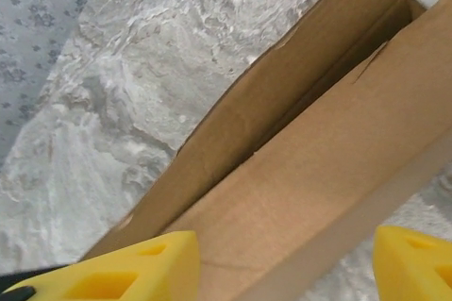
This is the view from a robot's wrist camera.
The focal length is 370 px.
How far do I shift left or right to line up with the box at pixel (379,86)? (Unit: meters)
right 0.043 meters

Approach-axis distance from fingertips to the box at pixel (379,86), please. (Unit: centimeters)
8.4 centimeters

